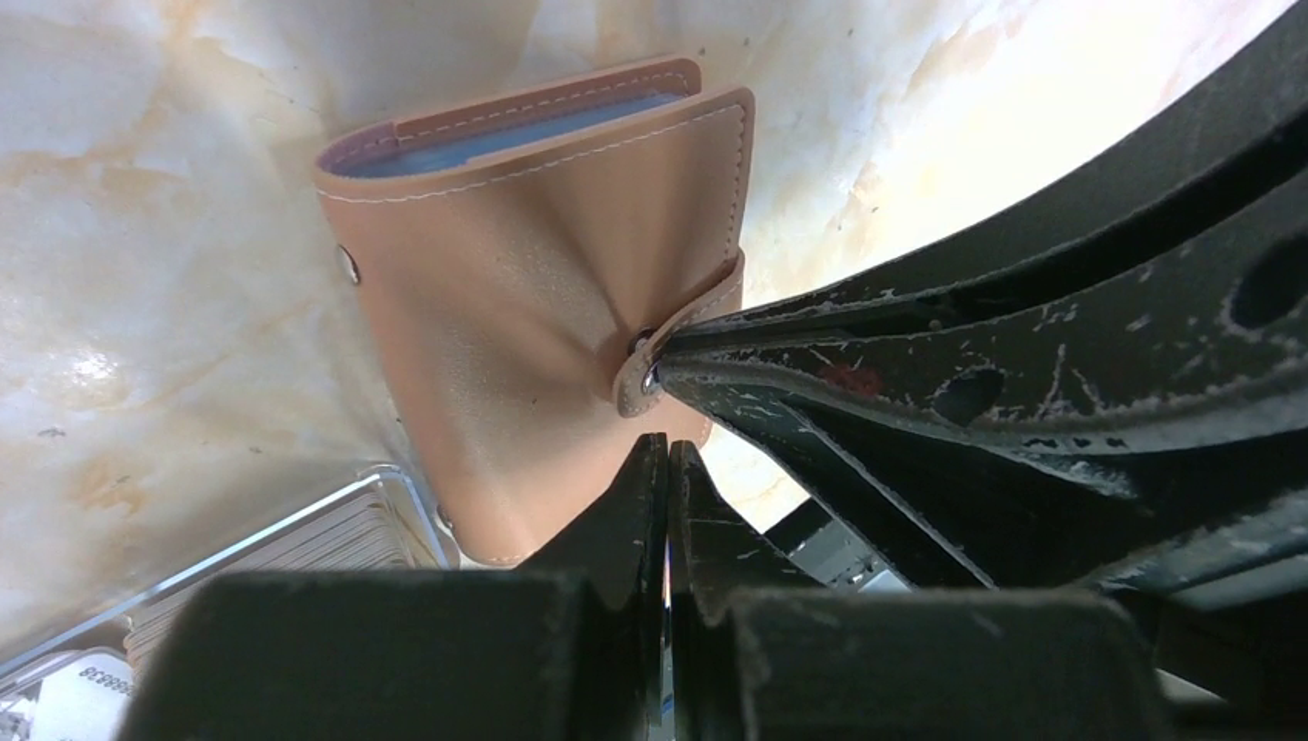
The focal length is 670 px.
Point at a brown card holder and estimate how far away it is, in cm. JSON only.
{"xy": [532, 209], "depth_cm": 10.6}
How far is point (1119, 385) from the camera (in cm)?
6.0
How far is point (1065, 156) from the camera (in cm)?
23.0
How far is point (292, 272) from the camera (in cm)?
11.4
